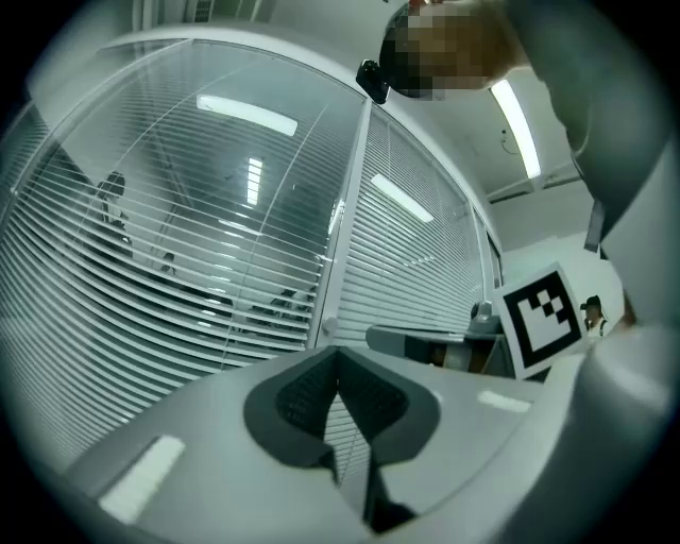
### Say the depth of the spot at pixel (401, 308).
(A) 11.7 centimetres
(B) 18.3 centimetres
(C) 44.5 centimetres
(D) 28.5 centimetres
C

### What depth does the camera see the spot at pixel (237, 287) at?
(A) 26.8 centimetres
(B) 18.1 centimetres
A

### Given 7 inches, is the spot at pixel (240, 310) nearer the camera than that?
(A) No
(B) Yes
A

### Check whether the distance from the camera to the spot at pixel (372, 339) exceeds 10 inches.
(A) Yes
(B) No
B

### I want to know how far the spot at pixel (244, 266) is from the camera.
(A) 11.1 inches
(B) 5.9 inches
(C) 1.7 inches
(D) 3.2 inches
A

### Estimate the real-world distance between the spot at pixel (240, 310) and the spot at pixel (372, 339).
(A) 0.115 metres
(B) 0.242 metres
B

